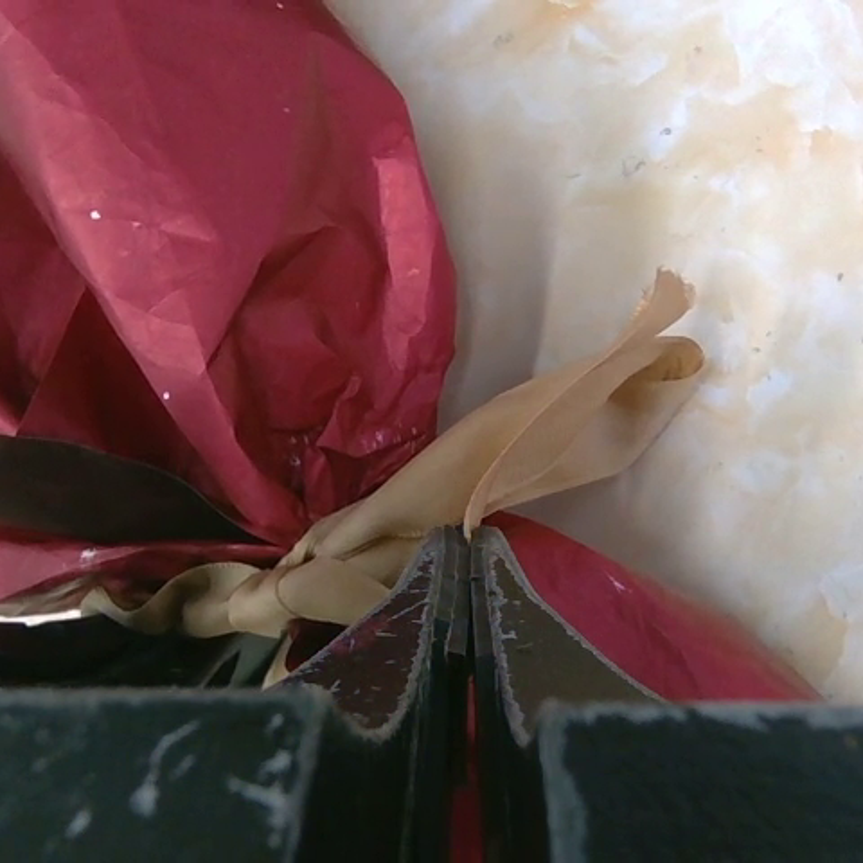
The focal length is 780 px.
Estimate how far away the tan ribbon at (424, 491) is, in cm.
19.4
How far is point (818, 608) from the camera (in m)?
0.19
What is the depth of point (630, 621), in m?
0.17
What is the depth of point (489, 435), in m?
0.16
